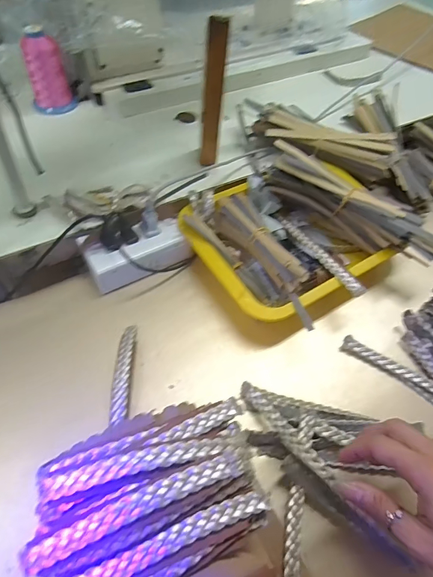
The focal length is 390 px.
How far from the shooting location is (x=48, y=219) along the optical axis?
480 mm

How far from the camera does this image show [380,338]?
0.466 meters

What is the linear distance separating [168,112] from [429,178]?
0.418 m

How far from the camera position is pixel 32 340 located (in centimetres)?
43.2

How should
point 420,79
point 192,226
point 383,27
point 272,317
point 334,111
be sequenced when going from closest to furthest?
point 272,317, point 192,226, point 334,111, point 420,79, point 383,27

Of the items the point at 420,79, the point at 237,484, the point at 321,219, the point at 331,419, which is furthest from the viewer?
the point at 420,79

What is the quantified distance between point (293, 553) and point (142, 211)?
36.9cm

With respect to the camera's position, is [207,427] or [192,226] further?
[192,226]

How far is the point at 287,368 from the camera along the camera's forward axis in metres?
0.423

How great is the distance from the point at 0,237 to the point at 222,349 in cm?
29.3

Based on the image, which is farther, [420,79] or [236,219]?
[420,79]

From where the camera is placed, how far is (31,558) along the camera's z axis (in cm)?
20.8

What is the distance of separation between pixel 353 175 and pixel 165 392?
39.8cm

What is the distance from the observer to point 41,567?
0.207m

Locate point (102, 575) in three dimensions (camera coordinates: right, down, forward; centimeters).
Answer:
(-6.2, 15.7, 21.3)

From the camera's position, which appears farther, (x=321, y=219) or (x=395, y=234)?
(x=321, y=219)

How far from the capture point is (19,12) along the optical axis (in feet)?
1.905

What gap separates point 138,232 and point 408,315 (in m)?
0.330

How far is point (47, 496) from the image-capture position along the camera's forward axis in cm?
22.7

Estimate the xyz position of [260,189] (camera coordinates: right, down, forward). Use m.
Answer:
(0.057, -0.130, 0.507)

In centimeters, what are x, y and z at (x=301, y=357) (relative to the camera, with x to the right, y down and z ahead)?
(9.5, 7.7, 43.2)

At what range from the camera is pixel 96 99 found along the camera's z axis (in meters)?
0.635

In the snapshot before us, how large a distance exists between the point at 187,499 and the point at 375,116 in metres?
0.600
